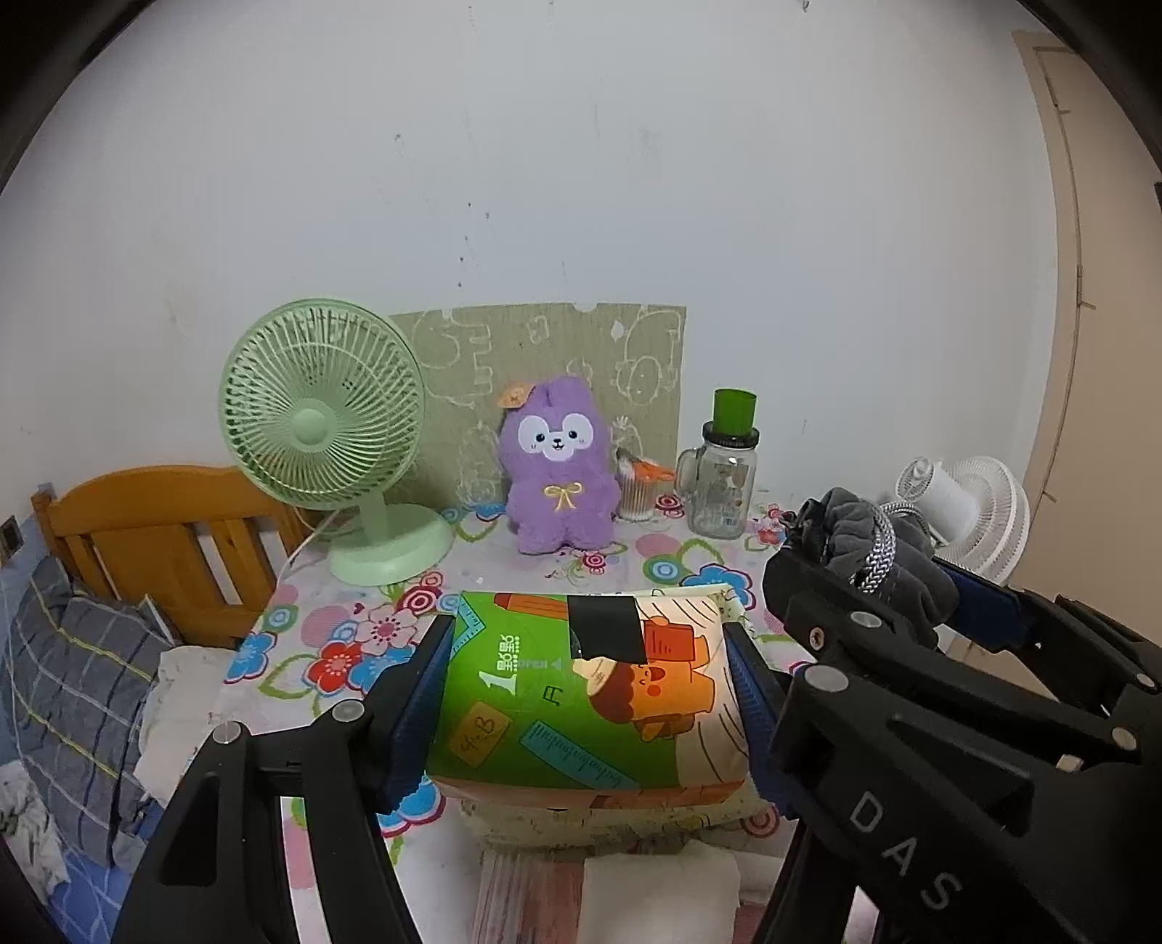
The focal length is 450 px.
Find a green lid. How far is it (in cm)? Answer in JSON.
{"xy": [732, 404], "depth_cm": 49.5}
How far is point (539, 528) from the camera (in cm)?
52.2
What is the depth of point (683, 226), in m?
0.504
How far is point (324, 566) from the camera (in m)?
0.503
